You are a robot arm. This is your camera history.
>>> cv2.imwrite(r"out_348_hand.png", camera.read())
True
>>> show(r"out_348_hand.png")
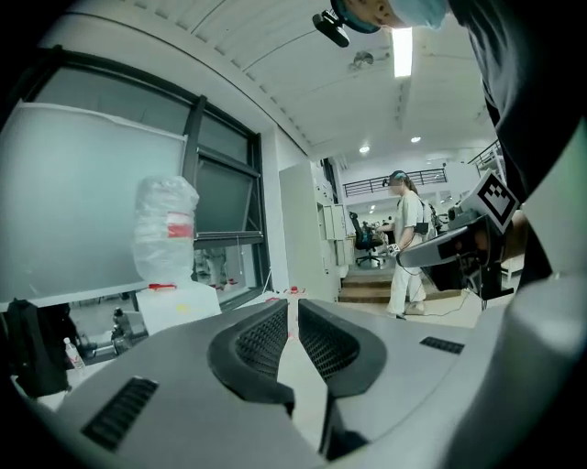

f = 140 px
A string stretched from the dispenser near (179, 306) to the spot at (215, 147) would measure 1.72 metres.
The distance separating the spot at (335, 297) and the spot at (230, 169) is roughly 2.15 metres.
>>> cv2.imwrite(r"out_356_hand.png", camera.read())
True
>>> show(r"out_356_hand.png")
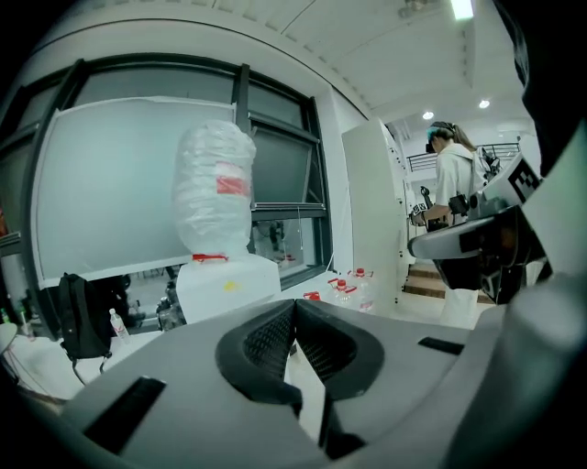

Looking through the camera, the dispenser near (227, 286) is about 0.36 metres away.
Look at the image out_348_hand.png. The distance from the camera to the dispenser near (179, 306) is 0.39 metres.
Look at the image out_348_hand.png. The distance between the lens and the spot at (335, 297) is 1.81 metres.
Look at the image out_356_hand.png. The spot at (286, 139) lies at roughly 1.35 metres from the camera.
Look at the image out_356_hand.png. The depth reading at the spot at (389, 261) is 1.08 metres.
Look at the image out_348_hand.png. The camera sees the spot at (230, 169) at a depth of 1.46 metres.
